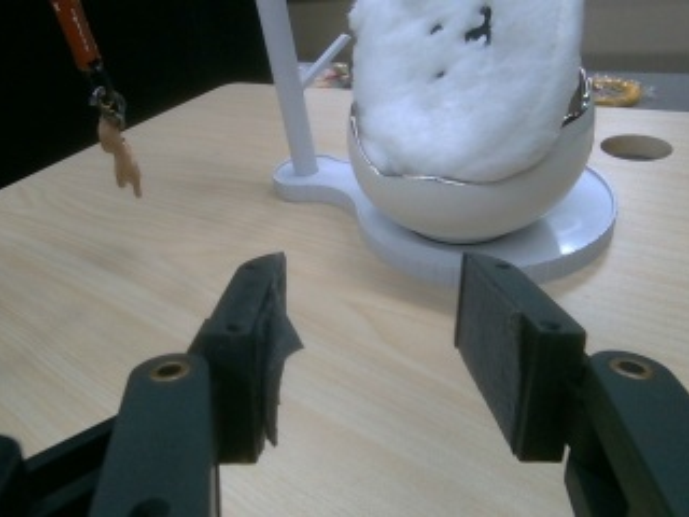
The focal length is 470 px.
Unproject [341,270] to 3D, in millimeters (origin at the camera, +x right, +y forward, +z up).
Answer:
(-2, 299, -8)

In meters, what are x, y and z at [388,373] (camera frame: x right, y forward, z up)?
(0.021, 0.229, -0.056)

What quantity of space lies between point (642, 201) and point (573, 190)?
0.05 m

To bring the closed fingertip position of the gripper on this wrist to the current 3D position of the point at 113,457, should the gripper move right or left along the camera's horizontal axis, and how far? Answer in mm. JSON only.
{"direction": "left", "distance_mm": 31}

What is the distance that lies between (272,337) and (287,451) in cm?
13.9

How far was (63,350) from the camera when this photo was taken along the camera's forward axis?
0.27 m

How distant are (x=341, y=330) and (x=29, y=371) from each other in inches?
7.14

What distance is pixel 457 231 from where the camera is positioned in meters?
0.25

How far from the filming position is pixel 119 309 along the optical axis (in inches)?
11.69

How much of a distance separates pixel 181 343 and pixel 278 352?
19.9 centimetres

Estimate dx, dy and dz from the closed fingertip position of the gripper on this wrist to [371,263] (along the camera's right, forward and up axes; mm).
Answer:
(12, 188, 3)

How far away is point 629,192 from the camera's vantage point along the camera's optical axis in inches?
12.92

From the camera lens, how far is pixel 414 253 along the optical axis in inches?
11.09

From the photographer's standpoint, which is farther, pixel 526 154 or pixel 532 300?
pixel 526 154

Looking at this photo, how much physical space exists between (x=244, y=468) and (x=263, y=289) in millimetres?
144

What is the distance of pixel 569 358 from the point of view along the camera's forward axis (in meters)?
0.07

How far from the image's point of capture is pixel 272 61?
336 mm

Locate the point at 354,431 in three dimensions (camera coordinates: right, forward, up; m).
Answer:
(0.004, 0.206, -0.076)

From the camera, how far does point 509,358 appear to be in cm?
7.9

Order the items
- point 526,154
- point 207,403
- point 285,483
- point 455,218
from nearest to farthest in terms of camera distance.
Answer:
point 207,403
point 285,483
point 526,154
point 455,218

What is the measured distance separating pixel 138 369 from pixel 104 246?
339 mm

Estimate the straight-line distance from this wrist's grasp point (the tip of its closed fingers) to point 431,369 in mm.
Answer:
130

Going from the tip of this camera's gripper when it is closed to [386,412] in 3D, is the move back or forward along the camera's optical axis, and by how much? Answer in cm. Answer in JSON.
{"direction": "forward", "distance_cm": 9.9}

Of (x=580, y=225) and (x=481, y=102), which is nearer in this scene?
(x=481, y=102)

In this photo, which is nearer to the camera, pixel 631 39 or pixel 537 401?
pixel 537 401

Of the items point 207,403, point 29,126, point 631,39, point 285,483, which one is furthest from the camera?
point 631,39

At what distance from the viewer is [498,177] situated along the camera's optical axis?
0.22 meters
